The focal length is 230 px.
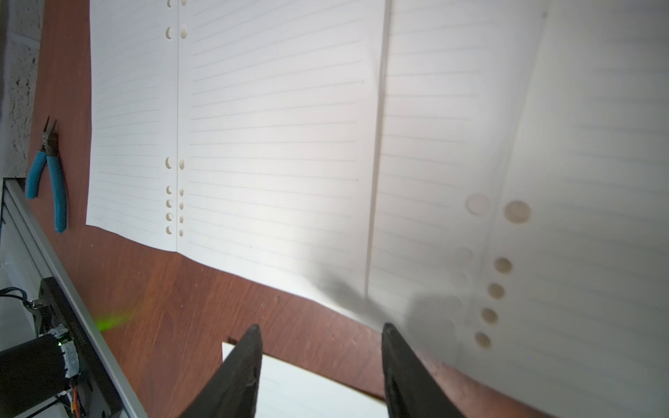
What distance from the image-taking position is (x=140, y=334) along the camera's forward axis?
0.703 feet

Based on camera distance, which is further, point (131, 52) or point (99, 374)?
point (99, 374)

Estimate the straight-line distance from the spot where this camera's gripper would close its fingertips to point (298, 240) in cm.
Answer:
4.9

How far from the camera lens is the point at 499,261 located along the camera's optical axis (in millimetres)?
89

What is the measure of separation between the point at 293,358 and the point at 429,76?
0.151 meters

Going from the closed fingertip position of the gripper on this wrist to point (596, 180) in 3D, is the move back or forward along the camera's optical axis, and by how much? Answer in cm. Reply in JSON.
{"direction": "back", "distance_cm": 1.9}

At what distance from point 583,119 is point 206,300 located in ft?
0.699

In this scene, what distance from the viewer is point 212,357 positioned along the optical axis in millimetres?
170

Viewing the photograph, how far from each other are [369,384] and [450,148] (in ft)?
0.363

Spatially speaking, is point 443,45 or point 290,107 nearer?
point 443,45

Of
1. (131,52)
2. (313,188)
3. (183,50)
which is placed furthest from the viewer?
(131,52)

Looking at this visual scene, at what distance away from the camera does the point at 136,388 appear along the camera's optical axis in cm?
22.4

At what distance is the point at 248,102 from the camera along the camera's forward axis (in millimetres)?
135

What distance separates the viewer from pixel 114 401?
228mm

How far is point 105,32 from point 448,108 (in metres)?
0.287

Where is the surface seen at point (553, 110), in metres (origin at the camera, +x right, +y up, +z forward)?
(0.076, 0.030, 0.079)

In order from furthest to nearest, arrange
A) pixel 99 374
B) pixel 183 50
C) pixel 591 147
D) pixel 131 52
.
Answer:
pixel 99 374, pixel 131 52, pixel 183 50, pixel 591 147

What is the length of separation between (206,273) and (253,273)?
0.156 feet

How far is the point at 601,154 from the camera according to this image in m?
0.075

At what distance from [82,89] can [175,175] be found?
0.570 ft

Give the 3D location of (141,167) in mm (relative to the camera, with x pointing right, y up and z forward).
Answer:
(-151, 30, 191)

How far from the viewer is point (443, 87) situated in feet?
0.302

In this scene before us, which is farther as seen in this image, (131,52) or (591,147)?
(131,52)

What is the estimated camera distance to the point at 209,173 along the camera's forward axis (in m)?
0.155

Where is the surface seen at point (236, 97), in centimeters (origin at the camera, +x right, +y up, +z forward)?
(-5.4, 6.0, 13.9)

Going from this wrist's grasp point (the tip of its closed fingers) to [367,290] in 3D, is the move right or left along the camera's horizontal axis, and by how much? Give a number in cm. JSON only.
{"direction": "right", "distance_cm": 1.9}

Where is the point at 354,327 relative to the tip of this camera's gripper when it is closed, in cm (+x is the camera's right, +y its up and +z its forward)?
(1.3, -0.6, 2.3)
